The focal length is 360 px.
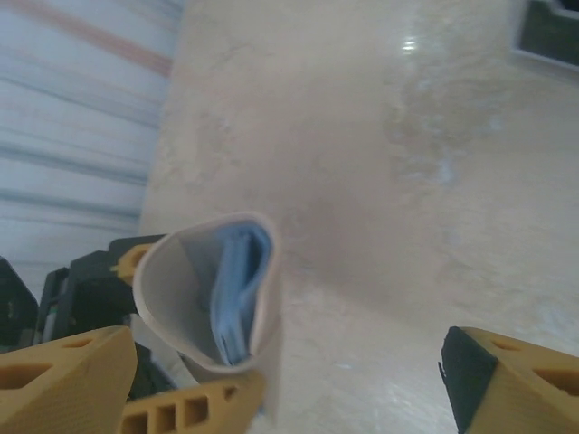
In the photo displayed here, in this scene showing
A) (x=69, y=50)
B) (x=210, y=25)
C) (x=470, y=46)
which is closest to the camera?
(x=470, y=46)

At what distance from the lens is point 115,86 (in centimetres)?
63.9

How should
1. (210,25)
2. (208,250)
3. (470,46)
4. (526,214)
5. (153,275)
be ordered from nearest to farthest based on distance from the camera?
(153,275)
(208,250)
(526,214)
(470,46)
(210,25)

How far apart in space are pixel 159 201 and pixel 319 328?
0.394 m

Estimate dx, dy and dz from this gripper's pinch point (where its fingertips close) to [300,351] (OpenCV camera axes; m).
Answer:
(0.011, 0.089, 0.227)

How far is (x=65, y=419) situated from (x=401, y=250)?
0.765 feet

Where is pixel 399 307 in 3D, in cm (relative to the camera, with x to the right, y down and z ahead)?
(8.1, 6.7, 25.7)

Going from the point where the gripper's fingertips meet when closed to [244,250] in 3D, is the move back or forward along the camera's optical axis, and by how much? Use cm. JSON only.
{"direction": "forward", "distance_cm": 7.7}

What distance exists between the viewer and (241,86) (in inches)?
18.06

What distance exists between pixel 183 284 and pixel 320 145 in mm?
206

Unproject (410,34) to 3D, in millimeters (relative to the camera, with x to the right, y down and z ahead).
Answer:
(98, -144, 283)

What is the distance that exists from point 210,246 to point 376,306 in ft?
0.485

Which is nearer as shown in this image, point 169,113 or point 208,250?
point 208,250

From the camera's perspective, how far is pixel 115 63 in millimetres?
633

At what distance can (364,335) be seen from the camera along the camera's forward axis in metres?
0.275

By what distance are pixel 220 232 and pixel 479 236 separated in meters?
0.162

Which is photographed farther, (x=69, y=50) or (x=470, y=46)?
(x=69, y=50)

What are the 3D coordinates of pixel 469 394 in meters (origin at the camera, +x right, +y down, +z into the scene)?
(0.042, 0.042, 0.082)

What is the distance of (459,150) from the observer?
24.2cm

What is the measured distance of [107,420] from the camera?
0.082m

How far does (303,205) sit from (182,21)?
0.493 metres

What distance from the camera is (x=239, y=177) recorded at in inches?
16.96

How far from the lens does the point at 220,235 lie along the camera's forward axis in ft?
0.610

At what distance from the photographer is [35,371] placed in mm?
72

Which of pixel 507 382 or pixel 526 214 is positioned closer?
pixel 507 382

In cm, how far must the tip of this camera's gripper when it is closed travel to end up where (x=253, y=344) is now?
5.9

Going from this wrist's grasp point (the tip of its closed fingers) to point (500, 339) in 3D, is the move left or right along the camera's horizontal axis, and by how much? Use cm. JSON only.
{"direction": "right", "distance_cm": 4.9}
